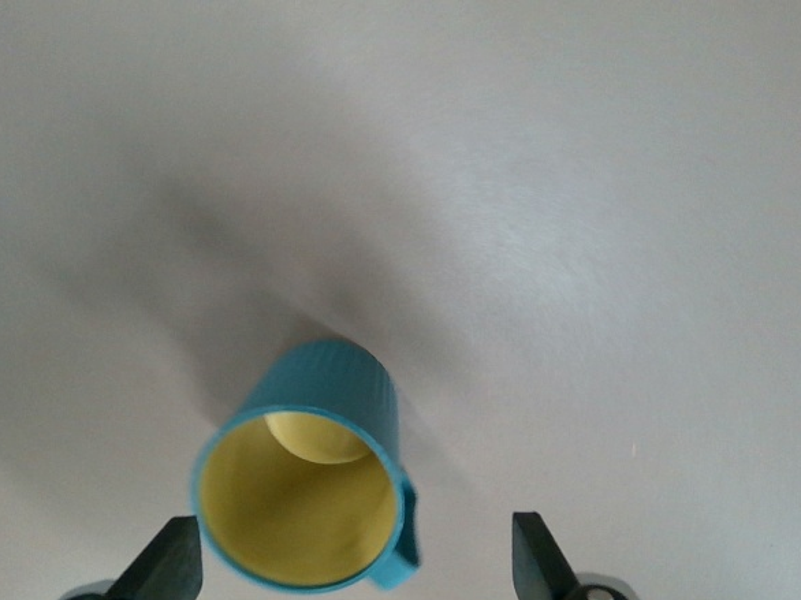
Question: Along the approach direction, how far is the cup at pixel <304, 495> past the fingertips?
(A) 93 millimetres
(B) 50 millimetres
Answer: (A)

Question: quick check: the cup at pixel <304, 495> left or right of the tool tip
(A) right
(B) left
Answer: (B)

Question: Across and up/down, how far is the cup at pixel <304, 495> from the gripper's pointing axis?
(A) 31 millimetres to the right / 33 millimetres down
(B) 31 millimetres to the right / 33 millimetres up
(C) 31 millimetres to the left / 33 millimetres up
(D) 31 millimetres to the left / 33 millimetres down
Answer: (D)

